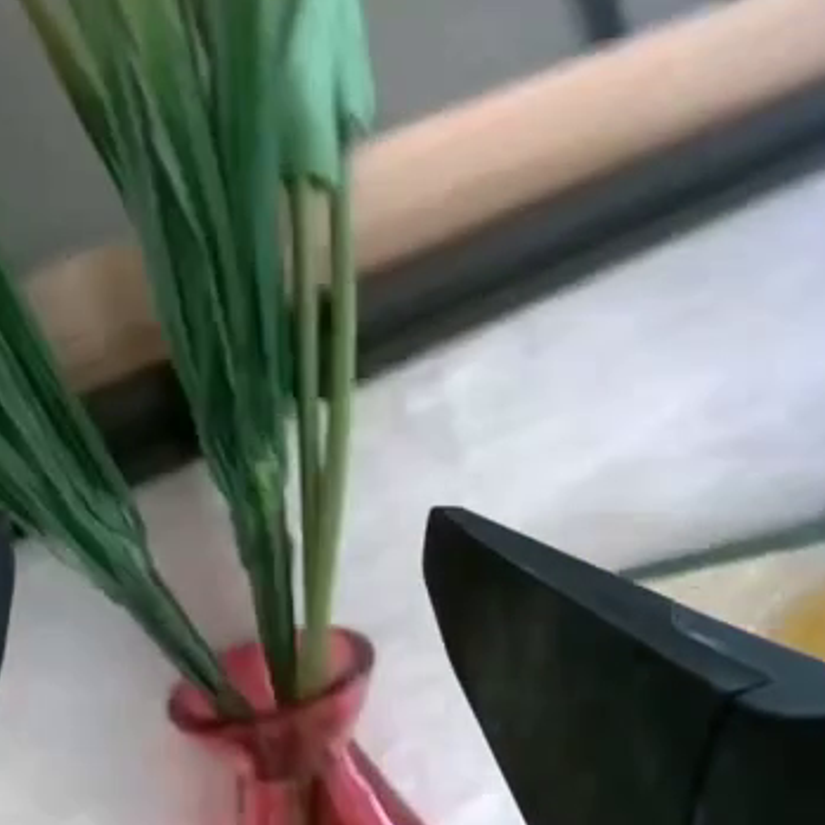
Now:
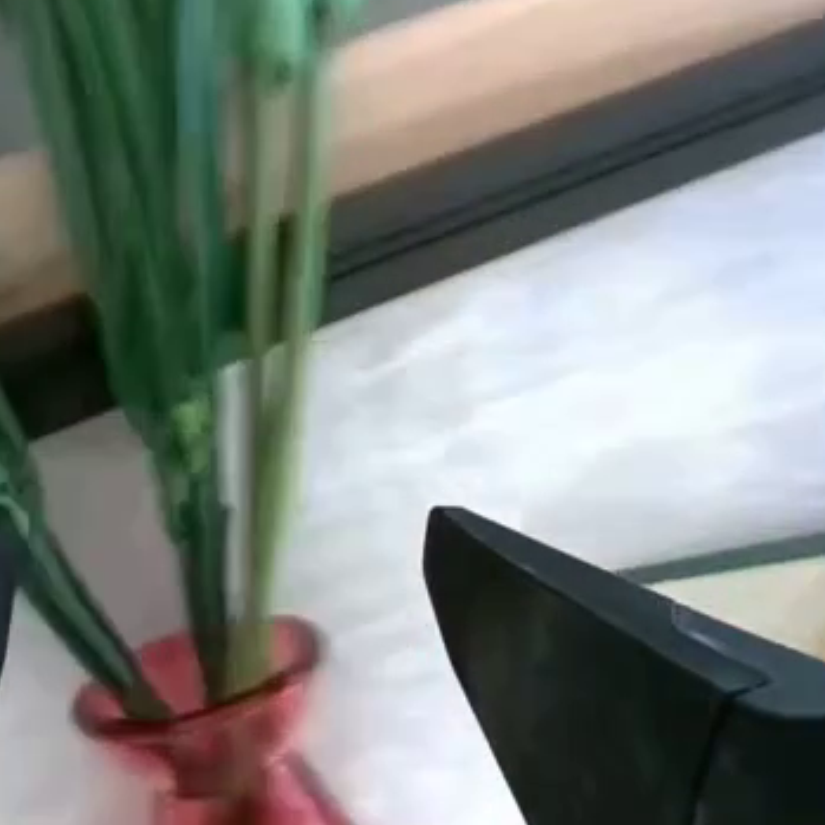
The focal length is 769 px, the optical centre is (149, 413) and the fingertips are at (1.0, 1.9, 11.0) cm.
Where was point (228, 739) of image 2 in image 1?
[297, 731]
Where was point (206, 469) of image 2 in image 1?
[275, 507]
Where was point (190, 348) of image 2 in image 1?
[254, 410]
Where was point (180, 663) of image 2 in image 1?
[256, 668]
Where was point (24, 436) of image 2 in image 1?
[126, 483]
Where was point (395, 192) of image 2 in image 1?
[406, 266]
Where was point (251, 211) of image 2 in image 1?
[300, 288]
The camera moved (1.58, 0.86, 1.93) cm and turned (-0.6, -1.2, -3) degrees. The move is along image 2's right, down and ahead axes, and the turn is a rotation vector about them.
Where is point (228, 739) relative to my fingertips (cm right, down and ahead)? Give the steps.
Same point in image 1: (297, 731)
Lens distortion: small
Corrected for the turn = (297, 731) rotated by (0.6, 1.2, 3) degrees = (296, 731)
Parallax in x = 296 - 228 = 68 px
Pixels from centre = 296 - 149 = 147 px
Depth = (focal length * move right - pixels from centre * move ahead) / parallax = (769 * 1.58 - 147 * 1.93) / 68 = (1215.02 - 283.71) / 68 = 931.31 / 68 = 13.7 cm
Right of the camera = (x - centre x) * depth / focal length = (228 - 149) * 13.7 / 769 = 1.4 cm
Down from the camera = (y - centre y) * depth / focal length = (739 - 413) * 13.7 / 769 = 5.8 cm
Offset = (right, down, depth) - fingertips = (1.4, 5.8, 13.7) - (1.0, 1.9, 11.0) = (0.4, 3.9, 2.7) cm
Between the fingers? no
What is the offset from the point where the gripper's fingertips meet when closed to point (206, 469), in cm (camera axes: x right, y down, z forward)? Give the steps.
Same point in image 1: (275, 507)
Lens distortion: small
Corrected for the turn = (275, 507) rotated by (0.6, 1.2, 3) degrees = (287, 506)
Parallax in x = 287 - 206 = 81 px
Pixels from centre = 287 - 149 = 138 px
Depth = (focal length * move right - pixels from centre * move ahead) / parallax = (769 * 1.58 - 138 * 1.93) / 81 = (1215.02 - 266.34) / 81 = 948.68 / 81 = 11.7 cm
Right of the camera = (x - centre x) * depth / focal length = (206 - 149) * 11.7 / 769 = 0.9 cm
Down from the camera = (y - centre y) * depth / focal length = (469 - 413) * 11.7 / 769 = 0.9 cm
Offset = (right, down, depth) - fingertips = (0.9, 0.9, 11.7) - (1.0, 1.9, 11.0) = (-0.1, -1.0, 0.7) cm
Between the fingers? maybe
